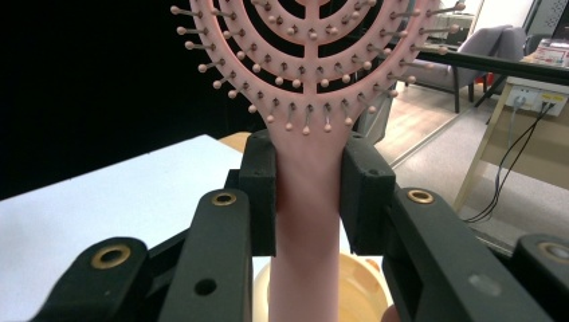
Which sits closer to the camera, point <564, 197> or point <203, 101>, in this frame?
point <203, 101>
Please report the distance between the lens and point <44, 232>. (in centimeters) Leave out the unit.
35.1
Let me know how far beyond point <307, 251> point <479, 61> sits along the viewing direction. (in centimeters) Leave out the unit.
77.5
